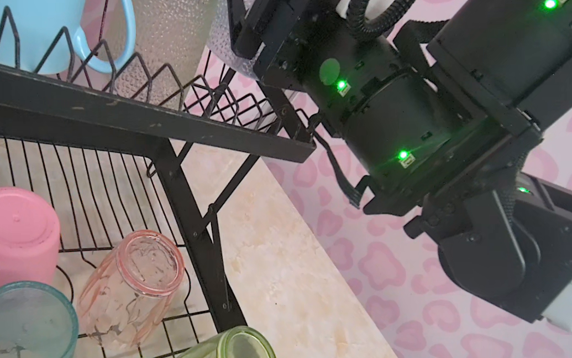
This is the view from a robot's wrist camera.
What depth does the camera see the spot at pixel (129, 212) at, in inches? Roughly 18.1 in from the viewpoint.
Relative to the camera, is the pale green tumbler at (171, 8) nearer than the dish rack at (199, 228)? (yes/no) yes
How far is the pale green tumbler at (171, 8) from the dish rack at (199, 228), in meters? I get 0.248 m.
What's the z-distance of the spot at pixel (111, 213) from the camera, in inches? 17.4 in, roughly.
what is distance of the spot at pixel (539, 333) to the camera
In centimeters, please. 61.8 cm.
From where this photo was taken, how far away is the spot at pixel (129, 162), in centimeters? 52.0 cm.
